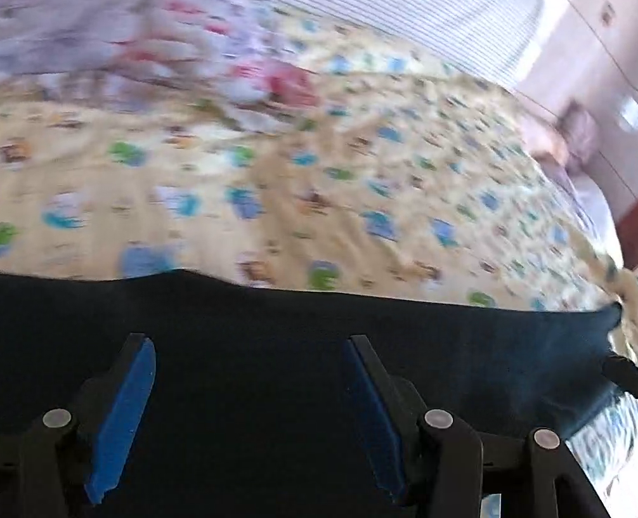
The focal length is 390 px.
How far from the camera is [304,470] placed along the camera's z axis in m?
0.18

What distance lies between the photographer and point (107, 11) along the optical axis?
0.26m

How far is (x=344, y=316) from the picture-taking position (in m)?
0.24

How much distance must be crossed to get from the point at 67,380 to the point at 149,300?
2.44 inches

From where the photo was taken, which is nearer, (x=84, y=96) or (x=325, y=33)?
(x=84, y=96)

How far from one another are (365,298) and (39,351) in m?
0.19

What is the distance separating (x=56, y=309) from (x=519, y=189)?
22.12 inches

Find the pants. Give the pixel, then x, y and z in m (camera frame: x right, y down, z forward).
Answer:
(1, 354), at (-0.148, 0.049, 0.138)

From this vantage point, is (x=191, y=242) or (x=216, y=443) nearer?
(x=216, y=443)

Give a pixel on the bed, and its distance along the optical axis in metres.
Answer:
[191,168], 0.288 metres

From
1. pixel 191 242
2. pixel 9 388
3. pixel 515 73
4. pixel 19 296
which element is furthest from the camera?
pixel 515 73

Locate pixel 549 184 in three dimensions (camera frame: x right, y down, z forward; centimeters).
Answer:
(42.5, -12.5, 61.5)

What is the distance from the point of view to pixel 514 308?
0.34 meters

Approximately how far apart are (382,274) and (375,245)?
0.03m

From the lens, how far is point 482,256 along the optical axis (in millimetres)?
369

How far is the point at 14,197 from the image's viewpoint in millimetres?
196

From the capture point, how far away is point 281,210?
31.1 cm

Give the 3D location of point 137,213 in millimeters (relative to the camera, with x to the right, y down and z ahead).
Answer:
(-119, -29, 237)

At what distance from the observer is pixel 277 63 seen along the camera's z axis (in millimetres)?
409
